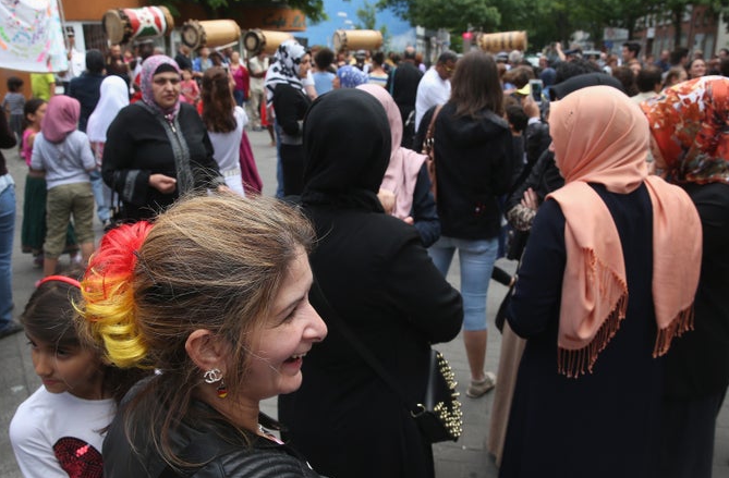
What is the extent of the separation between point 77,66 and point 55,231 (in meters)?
7.80

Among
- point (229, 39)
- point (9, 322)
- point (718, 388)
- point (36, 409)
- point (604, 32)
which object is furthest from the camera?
point (604, 32)

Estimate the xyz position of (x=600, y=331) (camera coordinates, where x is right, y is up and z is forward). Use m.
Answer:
(0.82, -0.32, 2.13)

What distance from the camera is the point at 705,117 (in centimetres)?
245

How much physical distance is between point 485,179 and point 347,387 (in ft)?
6.44

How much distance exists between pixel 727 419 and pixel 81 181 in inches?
197

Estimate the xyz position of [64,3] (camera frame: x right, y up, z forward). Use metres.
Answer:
(-11.68, 9.18, 23.58)

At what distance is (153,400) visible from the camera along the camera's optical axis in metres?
1.13

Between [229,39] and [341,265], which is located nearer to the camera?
[341,265]

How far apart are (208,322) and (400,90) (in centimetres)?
772

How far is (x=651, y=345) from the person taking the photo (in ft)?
7.25

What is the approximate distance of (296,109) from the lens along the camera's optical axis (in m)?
6.26

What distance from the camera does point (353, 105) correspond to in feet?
6.22

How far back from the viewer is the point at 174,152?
144 inches

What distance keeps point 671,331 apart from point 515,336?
2.93ft

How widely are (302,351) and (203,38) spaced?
47.7 ft

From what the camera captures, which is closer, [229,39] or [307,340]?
[307,340]

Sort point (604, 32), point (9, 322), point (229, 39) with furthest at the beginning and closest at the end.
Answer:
1. point (604, 32)
2. point (229, 39)
3. point (9, 322)

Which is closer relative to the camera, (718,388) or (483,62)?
(718,388)

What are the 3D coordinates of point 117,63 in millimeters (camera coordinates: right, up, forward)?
(-3837, 2721, 9404)

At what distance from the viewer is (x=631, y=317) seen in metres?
2.16

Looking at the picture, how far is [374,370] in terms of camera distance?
6.37 ft

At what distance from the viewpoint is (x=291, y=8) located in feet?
107
